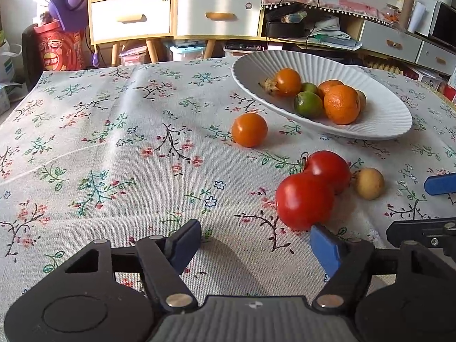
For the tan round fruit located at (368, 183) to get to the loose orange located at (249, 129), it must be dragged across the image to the left.
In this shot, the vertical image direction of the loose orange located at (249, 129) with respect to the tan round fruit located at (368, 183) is up.
